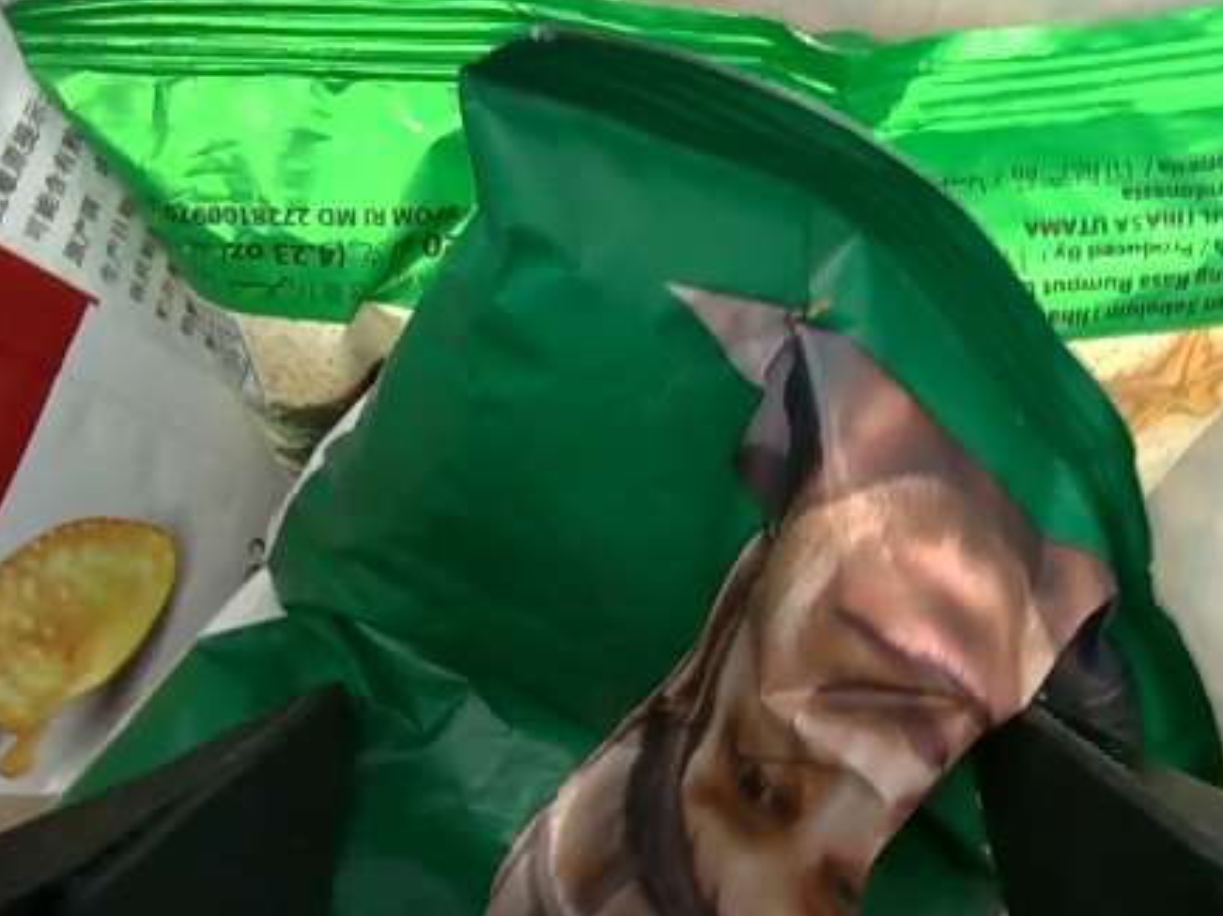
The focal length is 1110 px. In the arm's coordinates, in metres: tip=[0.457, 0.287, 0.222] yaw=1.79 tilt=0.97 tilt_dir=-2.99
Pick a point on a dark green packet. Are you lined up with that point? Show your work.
Dark green packet: at (565, 505)
Going straight down, the gripper lands at: (660, 711)
Error right in the image ≈ -0.012 m
Error up in the image ≈ 0.024 m
Image right, in the arm's axes = (cos(yaw), sin(yaw)) = (cos(1.79), sin(1.79)) = (-0.217, 0.976)
Image up, in the arm's axes = (-sin(yaw), cos(yaw)) = (-0.976, -0.217)
Move = error right × image right + error up × image up = -0.012 × (-0.217, 0.976) + 0.024 × (-0.976, -0.217) = (-0.021, -0.017) m
New position = tip + move = (0.457, 0.287) + (-0.021, -0.017) = (0.436, 0.270) m
Length of the move = √((-0.021)² + (-0.017)²) = 0.027 m
Lined up (within 0.02 m)? 0.027 ≥ 0.02, so no
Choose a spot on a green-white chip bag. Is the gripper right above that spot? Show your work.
Green-white chip bag: at (311, 139)
Going straight down, the gripper lands at: (660, 711)
Error right in the image ≈ -0.045 m
Error up in the image ≈ 0.070 m
Image right, in the arm's axes = (cos(yaw), sin(yaw)) = (cos(1.79), sin(1.79)) = (-0.217, 0.976)
Image up, in the arm's axes = (-sin(yaw), cos(yaw)) = (-0.976, -0.217)
Move = error right × image right + error up × image up = -0.045 × (-0.217, 0.976) + 0.070 × (-0.976, -0.217) = (-0.059, -0.059) m
New position = tip + move = (0.457, 0.287) + (-0.059, -0.059) = (0.398, 0.228) m
Length of the move = √((-0.059)² + (-0.059)²) = 0.083 m
Lined up (within 0.02 m)? 0.083 ≥ 0.02, so no
